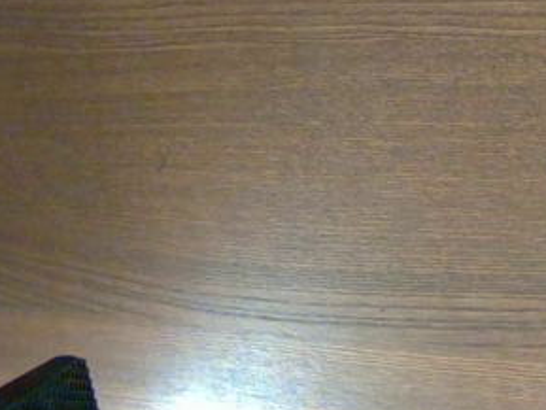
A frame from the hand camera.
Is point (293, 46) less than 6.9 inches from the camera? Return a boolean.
false
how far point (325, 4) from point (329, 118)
2.4 inches
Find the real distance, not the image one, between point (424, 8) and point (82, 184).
9.5 inches
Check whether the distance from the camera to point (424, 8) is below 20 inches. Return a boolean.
true
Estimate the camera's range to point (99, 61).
15.4 inches
